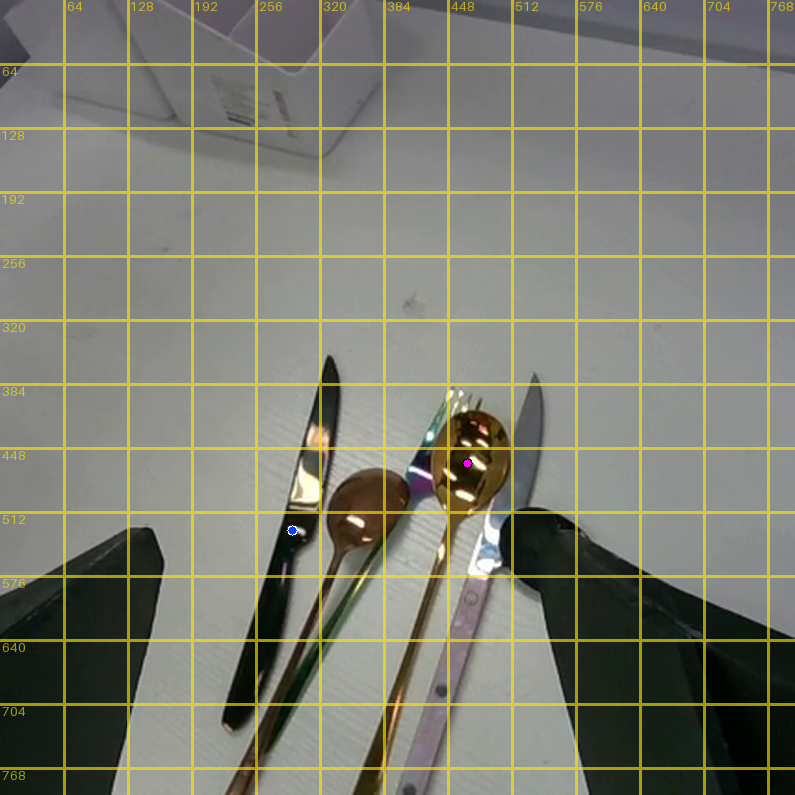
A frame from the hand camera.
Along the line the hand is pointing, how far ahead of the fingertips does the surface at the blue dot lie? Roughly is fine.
It's 141 millimetres.
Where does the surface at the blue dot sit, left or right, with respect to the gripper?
Left, I think.
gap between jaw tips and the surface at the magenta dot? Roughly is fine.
Estimated at 231 millimetres.
